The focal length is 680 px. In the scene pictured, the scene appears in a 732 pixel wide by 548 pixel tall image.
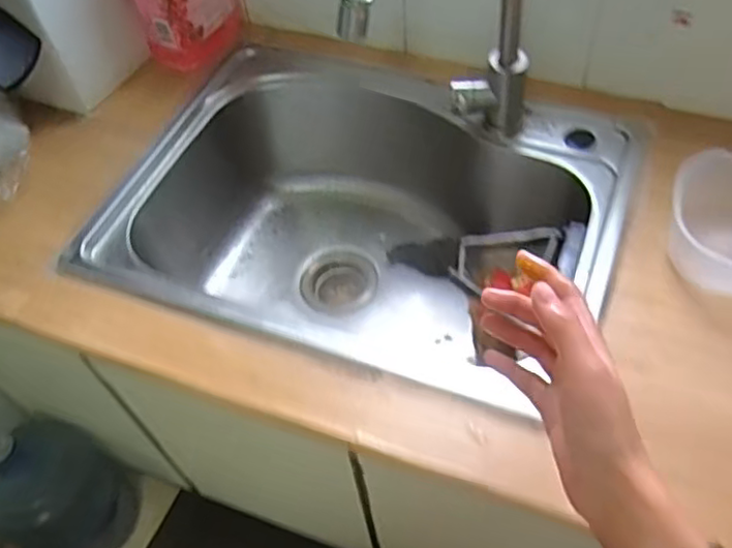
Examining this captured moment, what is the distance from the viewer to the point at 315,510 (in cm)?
120.8

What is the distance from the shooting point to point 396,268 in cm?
98.5

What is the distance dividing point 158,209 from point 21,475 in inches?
22.36

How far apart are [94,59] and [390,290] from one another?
0.487m

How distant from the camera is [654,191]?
75.9 centimetres

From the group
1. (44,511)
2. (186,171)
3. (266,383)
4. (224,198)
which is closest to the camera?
(266,383)

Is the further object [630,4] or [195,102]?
[195,102]

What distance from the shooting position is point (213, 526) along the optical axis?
1.262 meters

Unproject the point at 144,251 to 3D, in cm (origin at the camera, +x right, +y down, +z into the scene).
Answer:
(-26.3, -2.6, 82.5)

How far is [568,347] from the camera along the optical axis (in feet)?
1.138

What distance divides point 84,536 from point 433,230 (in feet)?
2.529

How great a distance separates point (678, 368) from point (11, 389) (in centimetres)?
110.9

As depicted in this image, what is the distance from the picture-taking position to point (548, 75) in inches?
34.91

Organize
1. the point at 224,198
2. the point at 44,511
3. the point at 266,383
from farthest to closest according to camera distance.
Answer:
1. the point at 44,511
2. the point at 224,198
3. the point at 266,383

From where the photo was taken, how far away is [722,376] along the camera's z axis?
2.110 feet

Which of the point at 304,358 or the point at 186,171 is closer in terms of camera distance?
the point at 304,358

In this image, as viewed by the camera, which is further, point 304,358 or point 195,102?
point 195,102

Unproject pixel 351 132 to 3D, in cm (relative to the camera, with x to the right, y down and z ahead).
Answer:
(-2.1, -21.0, 103.1)

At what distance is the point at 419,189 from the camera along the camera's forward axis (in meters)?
1.028

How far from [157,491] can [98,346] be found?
2.464 ft

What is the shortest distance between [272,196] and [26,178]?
34.1 cm

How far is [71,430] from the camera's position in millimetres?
1143

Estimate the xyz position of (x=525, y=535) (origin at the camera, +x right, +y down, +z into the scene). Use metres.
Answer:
(0.229, 0.374, 0.947)
